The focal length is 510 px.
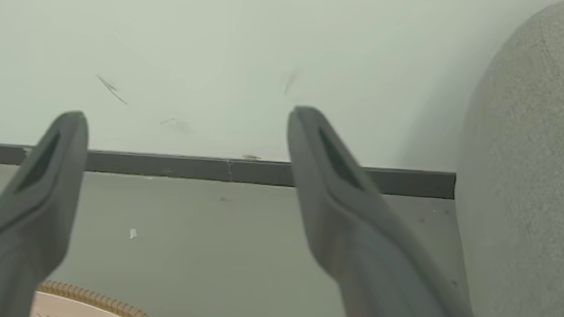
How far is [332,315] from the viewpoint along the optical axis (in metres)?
0.610

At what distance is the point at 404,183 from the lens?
0.712 meters

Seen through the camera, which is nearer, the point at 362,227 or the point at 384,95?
the point at 362,227

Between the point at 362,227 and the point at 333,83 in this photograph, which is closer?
the point at 362,227

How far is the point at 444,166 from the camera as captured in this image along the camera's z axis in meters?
0.683

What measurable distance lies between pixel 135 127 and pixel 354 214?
670 millimetres

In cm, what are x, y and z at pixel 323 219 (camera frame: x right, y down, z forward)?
(0.7, 1.0, 9.4)

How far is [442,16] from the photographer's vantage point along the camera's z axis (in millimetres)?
533

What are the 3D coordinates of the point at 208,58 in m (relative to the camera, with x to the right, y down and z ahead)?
(-0.086, -0.122, 0.613)

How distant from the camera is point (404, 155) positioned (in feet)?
2.226

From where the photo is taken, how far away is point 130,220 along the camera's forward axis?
0.724 m

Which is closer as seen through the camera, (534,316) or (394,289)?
(394,289)

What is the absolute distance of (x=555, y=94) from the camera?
37.6 centimetres

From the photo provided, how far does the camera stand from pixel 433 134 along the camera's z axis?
2.125ft

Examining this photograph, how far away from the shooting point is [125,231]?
710 millimetres

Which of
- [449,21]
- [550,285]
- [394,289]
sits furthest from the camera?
[449,21]

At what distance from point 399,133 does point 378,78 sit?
0.283 feet

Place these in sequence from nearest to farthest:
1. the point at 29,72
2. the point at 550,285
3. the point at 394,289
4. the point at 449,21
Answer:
the point at 394,289
the point at 550,285
the point at 449,21
the point at 29,72

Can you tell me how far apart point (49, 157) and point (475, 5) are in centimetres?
50.6

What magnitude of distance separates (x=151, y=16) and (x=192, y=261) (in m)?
0.316

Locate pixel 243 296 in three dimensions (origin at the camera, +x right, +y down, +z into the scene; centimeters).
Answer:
(-4.6, 16.3, 62.9)

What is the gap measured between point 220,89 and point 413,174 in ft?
0.864

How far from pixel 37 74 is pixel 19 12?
0.339 feet
